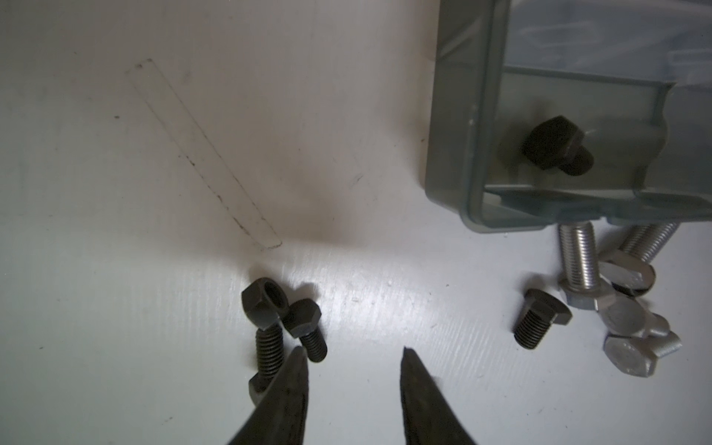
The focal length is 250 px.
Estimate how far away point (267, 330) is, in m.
0.12
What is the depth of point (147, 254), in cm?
11.5
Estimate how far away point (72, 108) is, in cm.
9.8
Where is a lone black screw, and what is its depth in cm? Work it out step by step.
Pixel: (539, 319)
Edges: (513, 333), (556, 298)
Span in pixels = sqrt((556 - 513)^2 + (333 - 298)^2) = 55 px
True span: about 3.3 cm
Depth = focal length * true span / span in pixels = 250 * 3.3 / 55 = 15.0 cm
